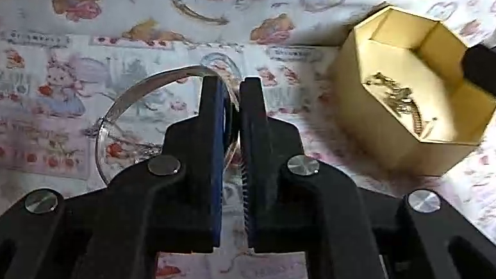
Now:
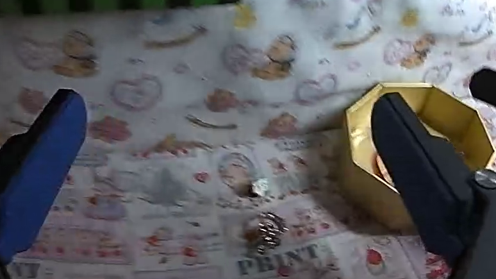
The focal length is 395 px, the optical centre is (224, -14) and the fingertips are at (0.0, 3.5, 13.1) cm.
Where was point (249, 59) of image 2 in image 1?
out of view
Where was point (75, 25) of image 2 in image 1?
out of view
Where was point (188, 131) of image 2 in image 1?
[170, 18]
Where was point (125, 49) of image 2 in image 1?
out of view
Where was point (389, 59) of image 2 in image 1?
out of view
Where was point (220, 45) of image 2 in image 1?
out of view
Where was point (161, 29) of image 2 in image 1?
out of view
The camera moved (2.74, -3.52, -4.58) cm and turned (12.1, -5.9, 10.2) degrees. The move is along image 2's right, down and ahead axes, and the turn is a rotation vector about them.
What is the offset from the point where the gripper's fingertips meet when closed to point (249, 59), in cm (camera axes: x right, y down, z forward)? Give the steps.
Match in image 1: out of view, so can't triangulate
Estimated depth ≈ 26.1 cm
Right of the camera = (x - centre x) * depth / focal length = (249 - 224) * 26.1 / 395 = 1.7 cm
Down from the camera = (y - centre y) * depth / focal length = (59 - (-14)) * 26.1 / 395 = 4.8 cm
From the fingertips = (right, down, depth) - fingertips = (1.7, 4.8, 26.1) - (0.0, 3.5, 13.1) = (1.7, 1.3, 13.0) cm
Would the fingertips close on that exact spot? no
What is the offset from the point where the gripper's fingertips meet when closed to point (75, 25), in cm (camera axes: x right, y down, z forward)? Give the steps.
Match in image 1: out of view, so can't triangulate
Estimated depth ≈ 22.3 cm
Right of the camera ≈ -8.9 cm
Down from the camera ≈ 2.3 cm
From the fingertips = (right, down, depth) - fingertips = (-8.9, 2.3, 22.3) - (0.0, 3.5, 13.1) = (-8.9, -1.2, 9.2) cm
Would the fingertips close on that exact spot? no
